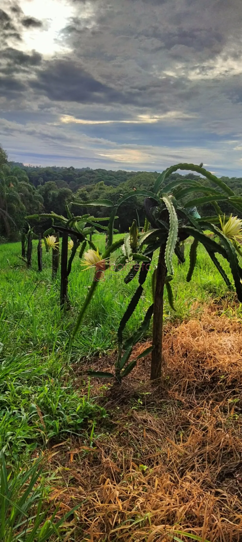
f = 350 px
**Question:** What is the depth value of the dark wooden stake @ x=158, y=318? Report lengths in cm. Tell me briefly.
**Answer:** 324 centimeters.

